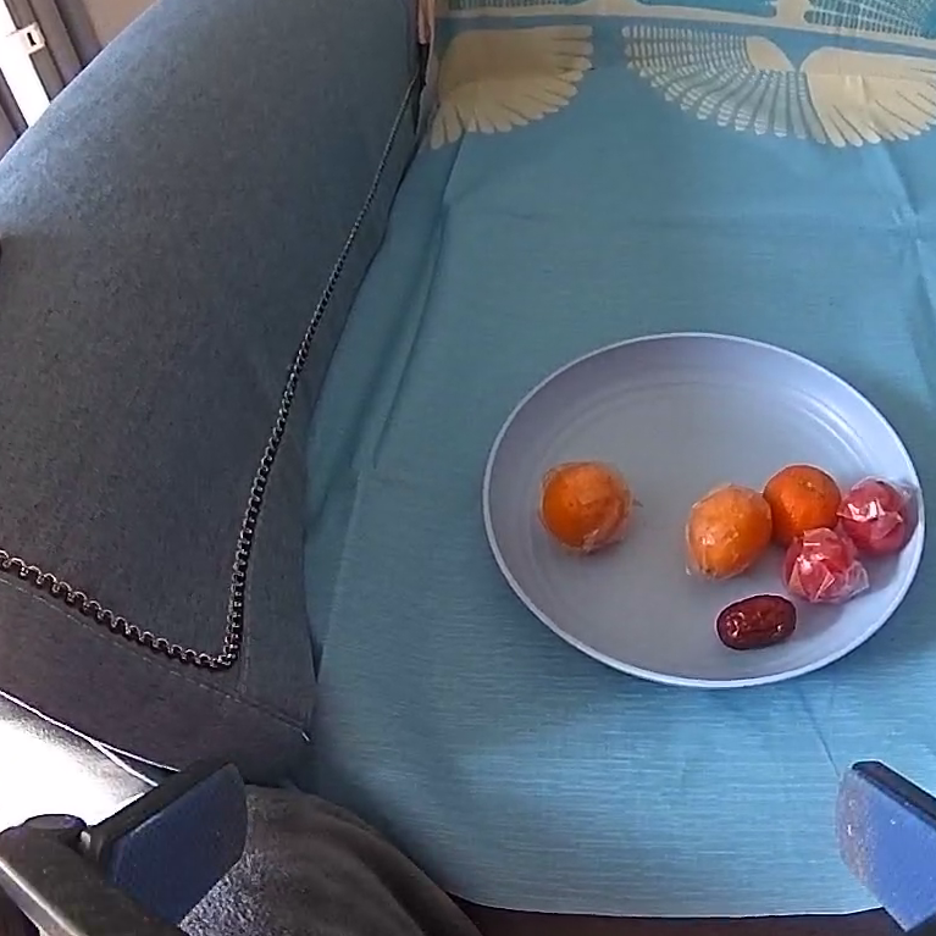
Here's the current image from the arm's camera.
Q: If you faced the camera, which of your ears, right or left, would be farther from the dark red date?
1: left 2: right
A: 2
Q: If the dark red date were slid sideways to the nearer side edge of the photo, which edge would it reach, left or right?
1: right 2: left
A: 1
